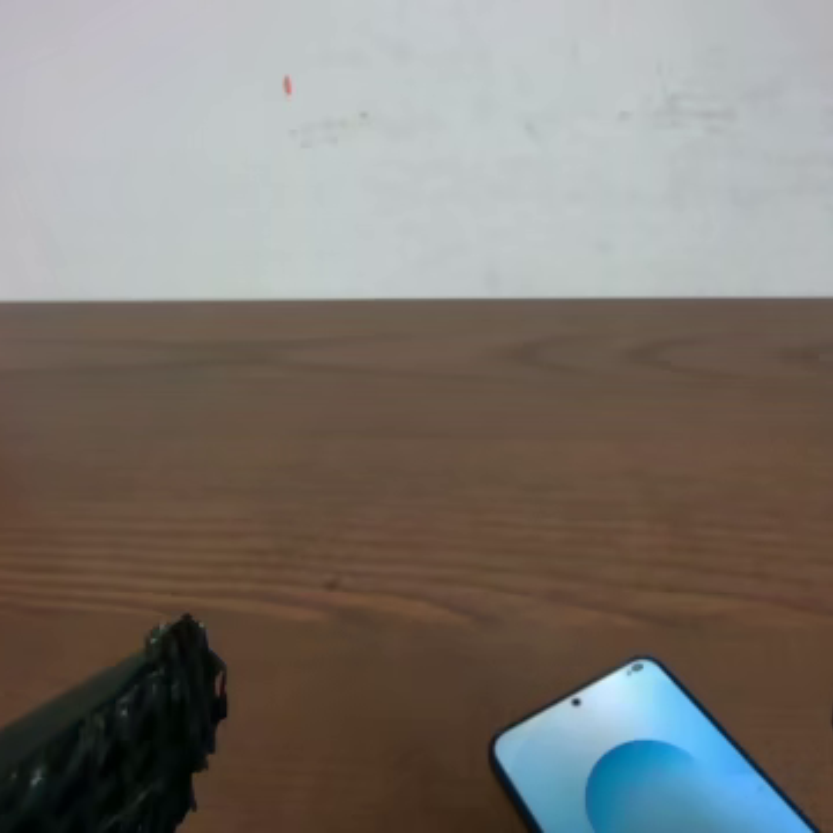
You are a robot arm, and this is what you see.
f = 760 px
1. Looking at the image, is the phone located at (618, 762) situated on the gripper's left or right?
Right.
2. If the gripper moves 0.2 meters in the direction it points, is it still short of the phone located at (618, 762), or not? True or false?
False.
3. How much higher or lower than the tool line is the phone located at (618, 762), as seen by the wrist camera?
0.144 meters down.
